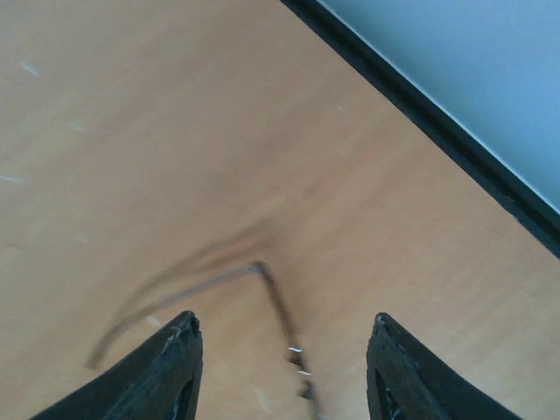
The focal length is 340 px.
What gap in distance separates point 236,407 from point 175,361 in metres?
0.188

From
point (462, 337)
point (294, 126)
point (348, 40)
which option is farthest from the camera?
point (348, 40)

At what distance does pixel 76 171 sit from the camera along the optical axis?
0.944ft

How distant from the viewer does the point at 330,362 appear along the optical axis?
0.755 ft

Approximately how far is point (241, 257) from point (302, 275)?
0.047 m

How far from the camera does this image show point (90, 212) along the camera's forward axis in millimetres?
277

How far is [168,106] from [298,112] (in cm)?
11.2

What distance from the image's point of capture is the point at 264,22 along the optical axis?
0.300 metres

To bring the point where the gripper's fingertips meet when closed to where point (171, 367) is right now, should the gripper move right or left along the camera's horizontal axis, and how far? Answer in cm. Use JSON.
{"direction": "left", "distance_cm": 2.4}

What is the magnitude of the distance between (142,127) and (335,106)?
0.535 feet

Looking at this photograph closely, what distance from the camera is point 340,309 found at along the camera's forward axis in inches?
9.34

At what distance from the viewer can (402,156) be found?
0.845ft

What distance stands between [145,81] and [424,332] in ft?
0.982

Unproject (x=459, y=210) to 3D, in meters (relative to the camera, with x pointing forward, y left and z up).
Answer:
(0.243, -0.129, -0.001)

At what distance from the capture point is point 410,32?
0.887 feet

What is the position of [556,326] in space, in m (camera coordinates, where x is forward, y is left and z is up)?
(0.219, -0.179, -0.077)

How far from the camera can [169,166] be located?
27.8 centimetres

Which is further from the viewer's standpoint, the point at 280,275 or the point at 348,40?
the point at 348,40

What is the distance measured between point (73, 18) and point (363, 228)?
0.337m

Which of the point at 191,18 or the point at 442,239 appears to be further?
the point at 191,18

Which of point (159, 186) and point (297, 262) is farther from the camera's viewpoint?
point (159, 186)

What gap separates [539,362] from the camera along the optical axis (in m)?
0.216

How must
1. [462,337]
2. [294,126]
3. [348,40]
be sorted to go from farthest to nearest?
[348,40], [294,126], [462,337]

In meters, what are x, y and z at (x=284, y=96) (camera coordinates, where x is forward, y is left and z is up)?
(0.281, -0.004, 0.092)

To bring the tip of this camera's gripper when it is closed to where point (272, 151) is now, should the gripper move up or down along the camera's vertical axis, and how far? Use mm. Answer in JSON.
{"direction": "up", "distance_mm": 77}

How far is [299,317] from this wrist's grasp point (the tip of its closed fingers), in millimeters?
151

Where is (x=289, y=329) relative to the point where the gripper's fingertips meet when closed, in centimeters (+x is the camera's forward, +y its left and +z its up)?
(14.3, -0.5, -5.2)
